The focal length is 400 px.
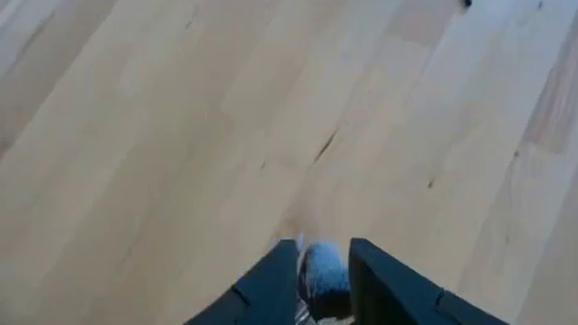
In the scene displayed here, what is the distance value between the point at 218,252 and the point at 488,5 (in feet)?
1.068

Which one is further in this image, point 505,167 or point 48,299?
point 505,167

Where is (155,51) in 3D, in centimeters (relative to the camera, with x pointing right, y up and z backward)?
(-12.1, 10.0, -36.0)

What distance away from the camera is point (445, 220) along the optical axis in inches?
12.47

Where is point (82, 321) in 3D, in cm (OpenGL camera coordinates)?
(-15.9, -12.2, -29.0)

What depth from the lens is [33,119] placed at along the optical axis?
0.340m

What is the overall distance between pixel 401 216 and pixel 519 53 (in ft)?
0.604

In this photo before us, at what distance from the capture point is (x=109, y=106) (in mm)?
344

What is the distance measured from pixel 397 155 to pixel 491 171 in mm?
77

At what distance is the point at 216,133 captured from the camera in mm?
337

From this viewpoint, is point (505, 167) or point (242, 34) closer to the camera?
point (505, 167)

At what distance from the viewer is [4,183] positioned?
322mm

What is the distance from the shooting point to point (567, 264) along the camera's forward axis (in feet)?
1.006

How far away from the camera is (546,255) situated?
1.012ft

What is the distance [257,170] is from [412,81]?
155mm

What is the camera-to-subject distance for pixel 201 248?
1.011 feet

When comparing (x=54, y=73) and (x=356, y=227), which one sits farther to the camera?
(x=54, y=73)

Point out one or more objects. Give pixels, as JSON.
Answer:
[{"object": "brush", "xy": [321, 275]}]
